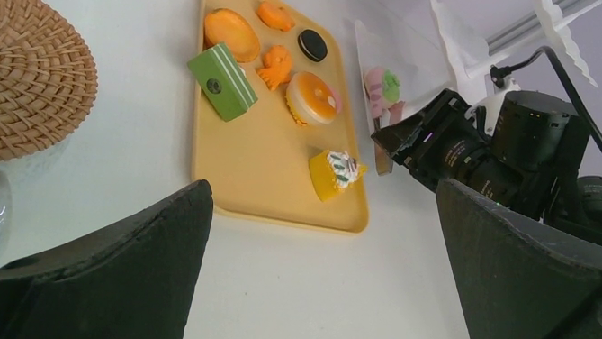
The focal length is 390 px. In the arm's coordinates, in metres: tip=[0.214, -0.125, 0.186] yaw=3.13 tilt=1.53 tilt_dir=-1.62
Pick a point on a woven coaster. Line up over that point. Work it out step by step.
Woven coaster: at (20, 68)
Going straight down, the gripper lands at: (130, 286)
Offset right in the image ≈ -0.107 m
Offset up in the image ≈ 0.058 m
Image right, in the arm's axes = (cos(yaw), sin(yaw)) = (cos(3.13), sin(3.13)) = (-1.000, 0.012)
Image up, in the arm's axes = (-sin(yaw), cos(yaw)) = (-0.012, -1.000)
Move = offset right × image right + offset up × image up = -0.107 × (-1.000, 0.012) + 0.058 × (-0.012, -1.000) = (0.106, -0.059) m
New position = tip + move = (0.214, -0.125) + (0.106, -0.059) = (0.320, -0.184) m
Length of the move = √(0.106² + (-0.059)²) = 0.121 m
Lined up to begin with (within 0.02 m)? 0.121 ≥ 0.02, so no
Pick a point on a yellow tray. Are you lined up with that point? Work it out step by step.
Yellow tray: at (254, 150)
Going straight down, the gripper lands at: (130, 286)
Offset right in the image ≈ 0.077 m
Offset up in the image ≈ 0.148 m
Image right, in the arm's axes = (cos(yaw), sin(yaw)) = (cos(3.13), sin(3.13)) = (-1.000, 0.012)
Image up, in the arm's axes = (-sin(yaw), cos(yaw)) = (-0.012, -1.000)
Move = offset right × image right + offset up × image up = 0.077 × (-1.000, 0.012) + 0.148 × (-0.012, -1.000) = (-0.079, -0.147) m
New position = tip + move = (0.214, -0.125) + (-0.079, -0.147) = (0.135, -0.272) m
Length of the move = √((-0.079)² + (-0.147)²) = 0.167 m
Lined up (within 0.02 m)? 0.167 ≥ 0.02, so no
